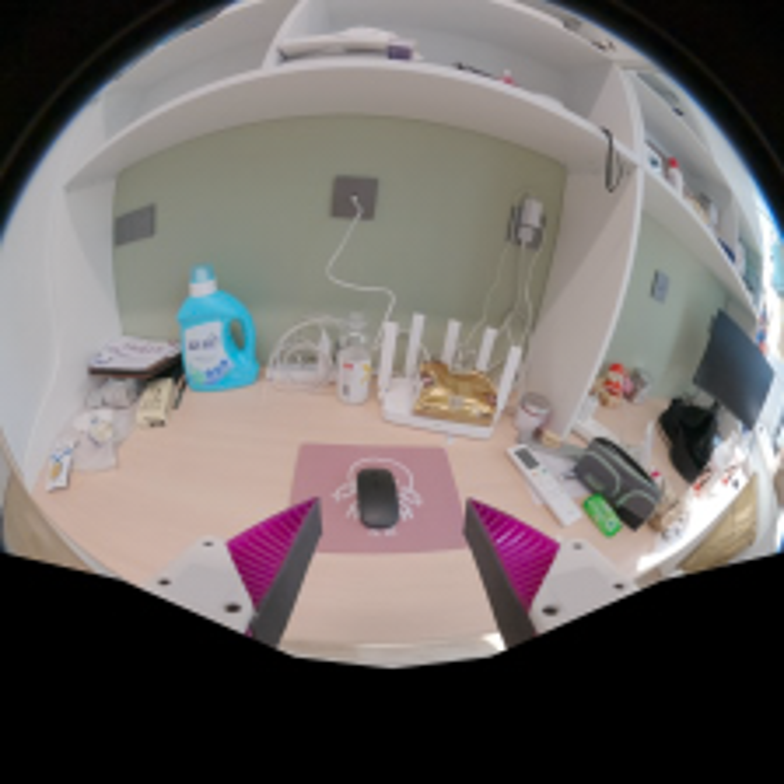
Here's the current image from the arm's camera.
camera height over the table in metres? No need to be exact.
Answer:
0.38m
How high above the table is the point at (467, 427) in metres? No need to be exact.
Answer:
0.03m
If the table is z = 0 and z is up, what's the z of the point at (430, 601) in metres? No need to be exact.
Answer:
0.00m
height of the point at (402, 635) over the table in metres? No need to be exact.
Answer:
0.00m
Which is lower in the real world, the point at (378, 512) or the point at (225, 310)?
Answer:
The point at (378, 512)
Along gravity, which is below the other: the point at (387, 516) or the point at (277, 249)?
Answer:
The point at (387, 516)
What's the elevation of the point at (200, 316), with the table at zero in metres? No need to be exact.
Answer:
0.18m
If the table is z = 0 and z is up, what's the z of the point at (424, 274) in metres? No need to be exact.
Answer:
0.26m
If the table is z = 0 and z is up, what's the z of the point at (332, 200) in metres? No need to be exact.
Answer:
0.40m
